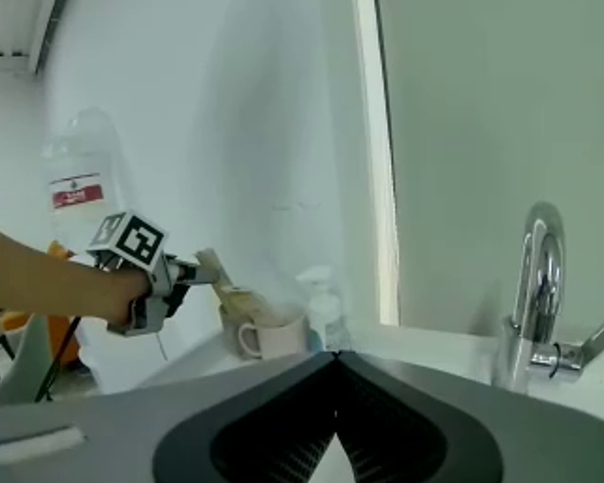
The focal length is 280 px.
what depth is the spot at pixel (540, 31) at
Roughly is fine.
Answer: 28 centimetres
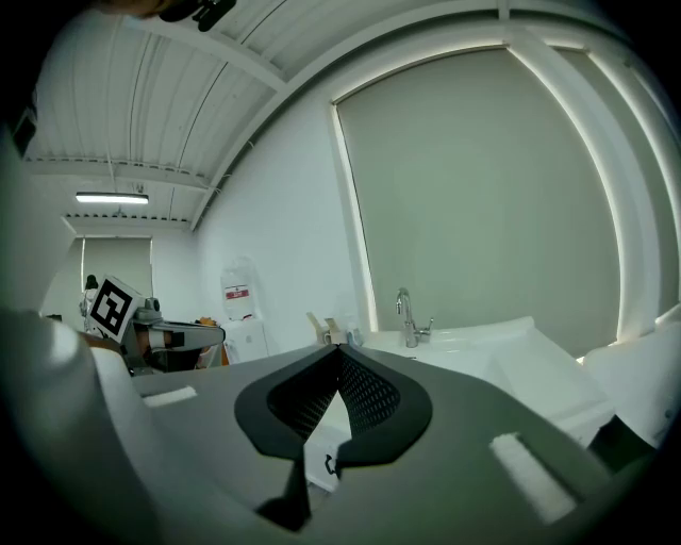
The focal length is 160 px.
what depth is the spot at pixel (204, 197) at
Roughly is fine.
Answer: 207 centimetres
